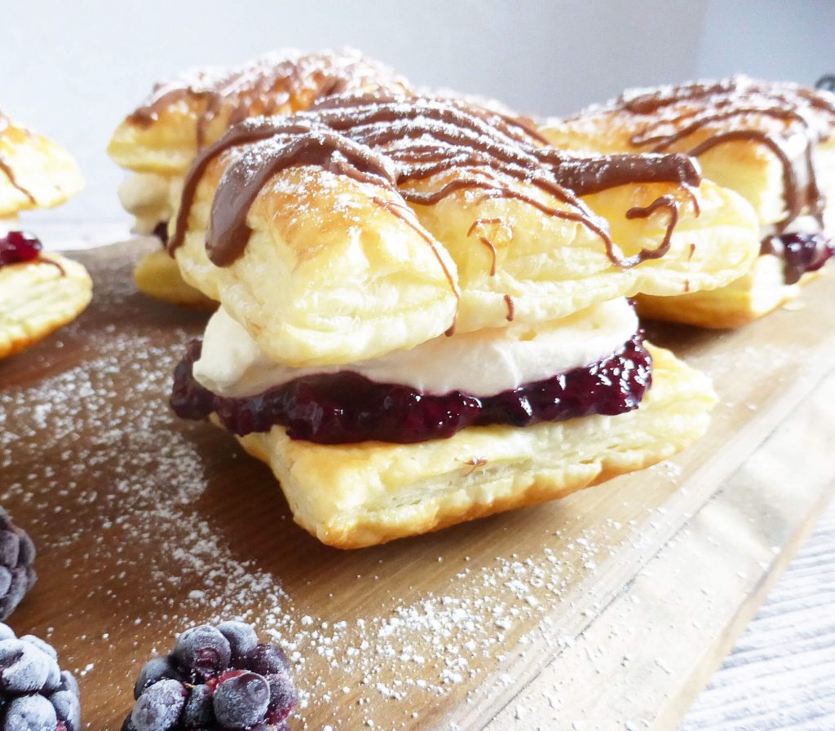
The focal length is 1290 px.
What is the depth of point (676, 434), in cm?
22.8
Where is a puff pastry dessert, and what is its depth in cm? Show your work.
Location: (439, 310)
Opposite edges: (184, 276), (735, 276)
Apparent size = 735 - 184 = 551 px
Real size ~ 9.1 cm
Depth = focal length * real size / apparent size = 1290 * 9.1 / 551 = 21.3 cm
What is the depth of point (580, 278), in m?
0.21
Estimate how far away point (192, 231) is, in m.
0.26
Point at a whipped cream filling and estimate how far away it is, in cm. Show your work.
Location: (430, 358)
Opposite edges: (194, 372), (634, 332)
Apparent size = sqrt((634 - 194)**2 + (372 - 332)**2) = 442 px
Real size ~ 7.4 cm
Depth = focal length * real size / apparent size = 1290 * 7.4 / 442 = 21.6 cm
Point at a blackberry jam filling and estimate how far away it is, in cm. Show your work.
Location: (411, 407)
Opposite edges: (177, 413), (648, 386)
Apparent size = sqrt((648 - 177)**2 + (413 - 386)**2) = 472 px
Real size ~ 7.8 cm
Depth = focal length * real size / apparent size = 1290 * 7.8 / 472 = 21.3 cm
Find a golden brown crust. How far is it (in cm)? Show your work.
Location: (417, 284)
Opposite edges: (183, 275), (756, 242)
Apparent size = sqrt((756 - 183)**2 + (275 - 242)**2) = 574 px
Real size ~ 9.1 cm
Depth = focal length * real size / apparent size = 1290 * 9.1 / 574 = 20.5 cm
